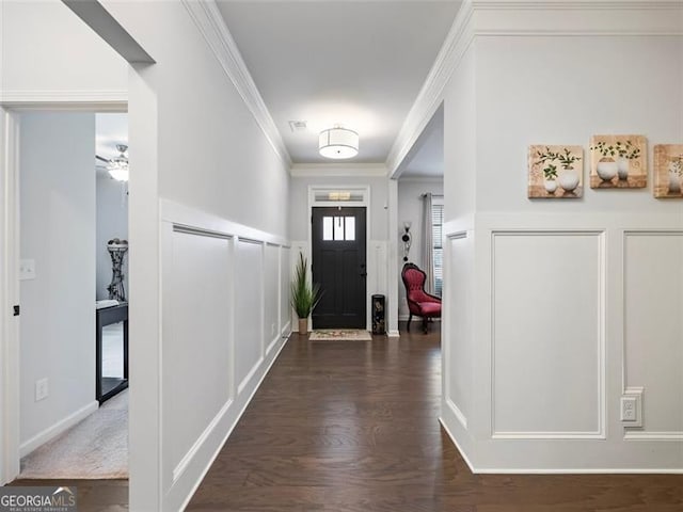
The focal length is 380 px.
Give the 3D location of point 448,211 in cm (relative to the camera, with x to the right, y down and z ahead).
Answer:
(71, -29, 253)

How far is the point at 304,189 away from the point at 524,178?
13.9ft

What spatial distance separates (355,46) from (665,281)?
2.26 meters

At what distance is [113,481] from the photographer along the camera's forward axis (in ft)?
6.21

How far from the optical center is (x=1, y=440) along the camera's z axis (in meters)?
1.88

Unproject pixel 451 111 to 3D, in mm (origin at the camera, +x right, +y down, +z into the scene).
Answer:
(707, -925, 2439)

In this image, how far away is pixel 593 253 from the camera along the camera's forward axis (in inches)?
79.2

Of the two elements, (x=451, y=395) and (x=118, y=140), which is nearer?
(x=451, y=395)

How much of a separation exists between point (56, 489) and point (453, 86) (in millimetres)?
3057

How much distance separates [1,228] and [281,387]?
221cm

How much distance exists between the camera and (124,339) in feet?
11.2

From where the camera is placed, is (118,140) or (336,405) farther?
(118,140)

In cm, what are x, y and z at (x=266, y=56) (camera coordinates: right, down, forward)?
(-51, -137, 261)

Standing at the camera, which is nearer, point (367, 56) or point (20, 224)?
point (20, 224)

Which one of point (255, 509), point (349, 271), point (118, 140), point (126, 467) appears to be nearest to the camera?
point (255, 509)

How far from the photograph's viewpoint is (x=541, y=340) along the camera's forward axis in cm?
201

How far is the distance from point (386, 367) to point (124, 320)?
250cm

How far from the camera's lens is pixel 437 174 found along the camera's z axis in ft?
21.7

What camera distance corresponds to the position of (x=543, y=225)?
1995mm

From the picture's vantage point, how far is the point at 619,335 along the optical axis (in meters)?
2.00

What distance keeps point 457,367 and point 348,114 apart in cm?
256

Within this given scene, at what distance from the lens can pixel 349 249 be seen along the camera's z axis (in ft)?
19.7

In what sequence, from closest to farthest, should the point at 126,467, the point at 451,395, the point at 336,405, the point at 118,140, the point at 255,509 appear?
the point at 255,509
the point at 126,467
the point at 451,395
the point at 336,405
the point at 118,140
